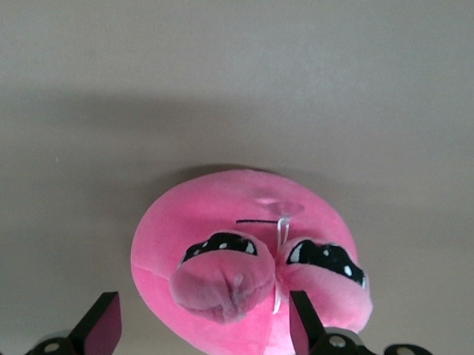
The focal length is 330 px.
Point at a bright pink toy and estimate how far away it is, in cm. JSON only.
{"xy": [233, 239], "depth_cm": 20.9}
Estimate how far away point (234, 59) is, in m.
0.30
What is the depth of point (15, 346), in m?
0.38
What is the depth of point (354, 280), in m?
0.20
